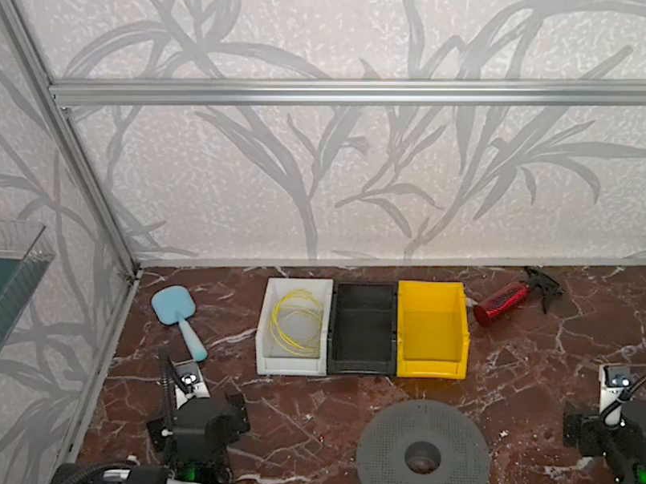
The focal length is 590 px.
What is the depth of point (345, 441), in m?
0.98
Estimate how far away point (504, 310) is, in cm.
112.7
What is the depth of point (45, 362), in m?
0.99
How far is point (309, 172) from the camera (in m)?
1.11
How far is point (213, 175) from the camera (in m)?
1.11
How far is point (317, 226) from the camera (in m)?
1.21
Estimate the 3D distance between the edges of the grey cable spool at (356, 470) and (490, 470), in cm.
19.9
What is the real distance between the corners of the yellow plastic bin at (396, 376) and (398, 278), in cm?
19.0
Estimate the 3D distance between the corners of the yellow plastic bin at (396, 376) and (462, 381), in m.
0.12
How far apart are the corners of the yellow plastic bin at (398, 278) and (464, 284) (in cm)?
12.3
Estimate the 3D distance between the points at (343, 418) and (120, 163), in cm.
62.3
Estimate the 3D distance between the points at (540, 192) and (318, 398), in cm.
58.4
